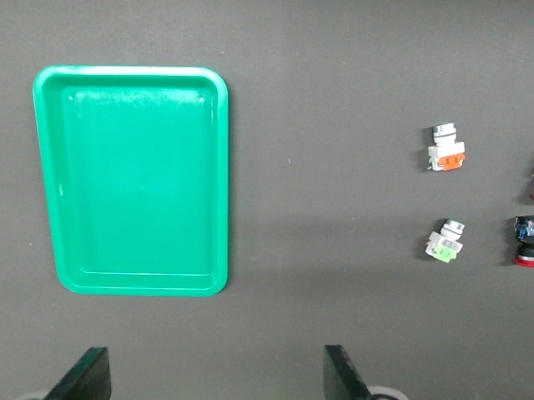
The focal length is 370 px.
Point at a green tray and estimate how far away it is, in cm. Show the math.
Position in the image: (134, 136)
Opposite edges: (130, 66), (130, 294)
Apparent size = 294 − 66 = 228 px
Actual size ≈ 33.0 cm
Distance from the camera = focal length × actual size / apparent size = 370 × 33.0 / 228 = 53.6 cm
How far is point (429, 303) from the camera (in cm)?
60.4
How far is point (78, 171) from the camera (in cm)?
54.5
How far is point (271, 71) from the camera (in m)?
0.51
